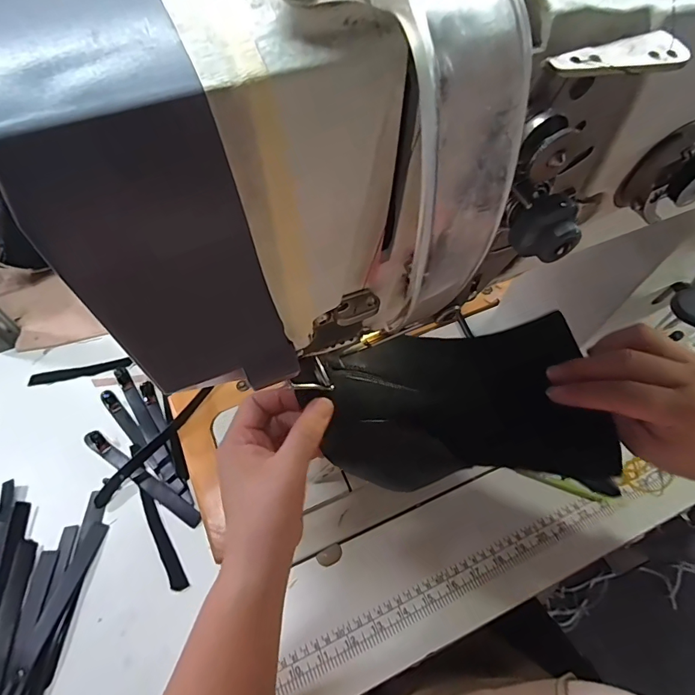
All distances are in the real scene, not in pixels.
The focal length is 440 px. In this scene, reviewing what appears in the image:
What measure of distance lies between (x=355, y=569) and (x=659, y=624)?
0.955m

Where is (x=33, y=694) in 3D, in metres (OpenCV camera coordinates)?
(-0.256, 0.283, 0.358)

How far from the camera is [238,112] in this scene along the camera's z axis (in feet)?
0.331

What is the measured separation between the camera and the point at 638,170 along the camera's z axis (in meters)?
0.175

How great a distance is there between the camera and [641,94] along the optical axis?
0.141m

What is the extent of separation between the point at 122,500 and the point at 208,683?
246 millimetres

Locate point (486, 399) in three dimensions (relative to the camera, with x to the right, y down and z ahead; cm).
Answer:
(11.0, 4.1, 34.3)

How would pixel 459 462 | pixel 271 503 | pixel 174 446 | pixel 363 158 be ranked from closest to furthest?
pixel 363 158
pixel 271 503
pixel 459 462
pixel 174 446

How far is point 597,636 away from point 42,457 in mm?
1125

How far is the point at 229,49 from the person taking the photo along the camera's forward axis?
0.322ft

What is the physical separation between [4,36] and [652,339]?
12.99 inches

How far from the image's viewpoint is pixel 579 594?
1001mm

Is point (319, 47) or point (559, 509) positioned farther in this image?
point (559, 509)

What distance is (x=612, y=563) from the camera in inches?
39.34

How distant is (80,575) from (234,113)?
0.475 m

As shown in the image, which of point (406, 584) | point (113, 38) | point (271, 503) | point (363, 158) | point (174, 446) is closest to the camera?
point (113, 38)

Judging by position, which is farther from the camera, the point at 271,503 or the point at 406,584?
the point at 406,584

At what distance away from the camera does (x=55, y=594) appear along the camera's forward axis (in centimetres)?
40.7

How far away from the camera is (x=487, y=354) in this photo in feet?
1.185

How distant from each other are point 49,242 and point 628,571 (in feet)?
4.162

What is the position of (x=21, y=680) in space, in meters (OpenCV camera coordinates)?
(-0.269, 0.276, 0.363)

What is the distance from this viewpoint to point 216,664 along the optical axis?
27.3cm

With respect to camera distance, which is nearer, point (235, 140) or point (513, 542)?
point (235, 140)
